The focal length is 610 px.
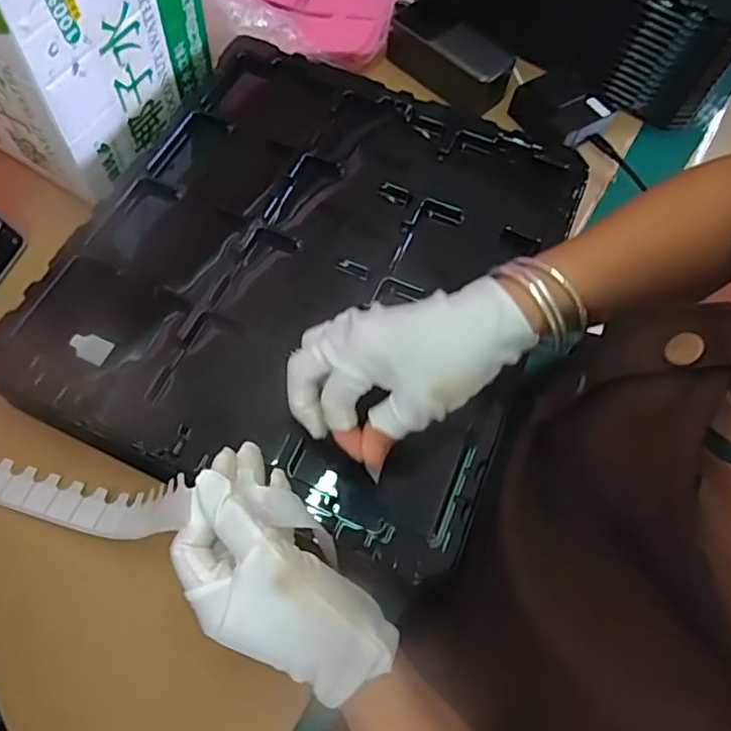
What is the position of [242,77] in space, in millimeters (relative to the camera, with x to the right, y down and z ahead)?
(-113, -263, 529)

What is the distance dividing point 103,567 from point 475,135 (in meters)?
0.45

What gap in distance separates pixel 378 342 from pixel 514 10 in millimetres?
503

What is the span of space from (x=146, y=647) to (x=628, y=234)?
16.67 inches

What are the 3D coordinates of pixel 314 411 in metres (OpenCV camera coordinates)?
(-0.032, 0.026, 0.368)

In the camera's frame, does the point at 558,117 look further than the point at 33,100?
Yes

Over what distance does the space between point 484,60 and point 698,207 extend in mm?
321

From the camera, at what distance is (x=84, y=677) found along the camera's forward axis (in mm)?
408

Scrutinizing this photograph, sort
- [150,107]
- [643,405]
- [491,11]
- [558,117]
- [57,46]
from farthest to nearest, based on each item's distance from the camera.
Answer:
[491,11] > [558,117] > [150,107] > [57,46] > [643,405]

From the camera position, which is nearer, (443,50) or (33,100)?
(33,100)

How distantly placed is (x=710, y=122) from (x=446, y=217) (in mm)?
398

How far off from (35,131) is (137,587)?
0.36 m

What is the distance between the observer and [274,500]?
34.4 centimetres

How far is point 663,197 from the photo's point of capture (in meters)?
0.38

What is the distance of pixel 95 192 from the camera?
19.50 inches

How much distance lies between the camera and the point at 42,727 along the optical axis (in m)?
0.38

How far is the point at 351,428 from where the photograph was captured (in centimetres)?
35.8

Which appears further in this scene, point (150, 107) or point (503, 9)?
point (503, 9)

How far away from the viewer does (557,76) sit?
60.4 centimetres

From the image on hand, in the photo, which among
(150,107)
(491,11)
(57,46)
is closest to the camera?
(57,46)

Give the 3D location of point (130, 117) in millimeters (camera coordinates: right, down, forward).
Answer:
(-203, -214, 497)

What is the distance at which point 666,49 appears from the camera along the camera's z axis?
1.896ft

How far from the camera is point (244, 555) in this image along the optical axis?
31.0cm
